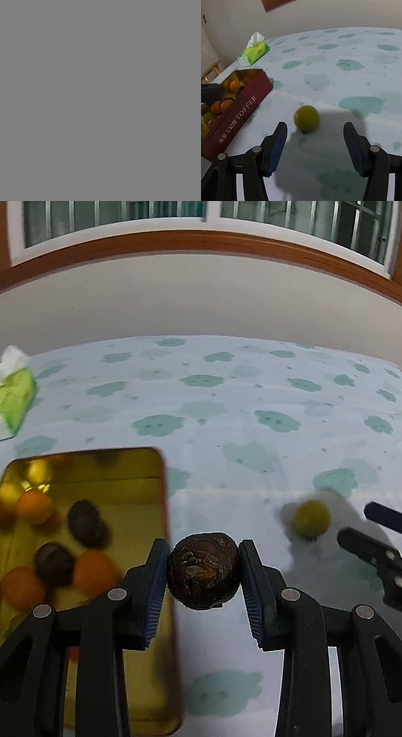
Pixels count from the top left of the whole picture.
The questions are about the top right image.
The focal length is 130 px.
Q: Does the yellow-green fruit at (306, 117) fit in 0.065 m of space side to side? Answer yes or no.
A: yes
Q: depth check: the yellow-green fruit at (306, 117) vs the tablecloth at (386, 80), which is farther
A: the tablecloth
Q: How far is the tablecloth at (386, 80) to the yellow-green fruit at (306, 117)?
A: about 0.160 m
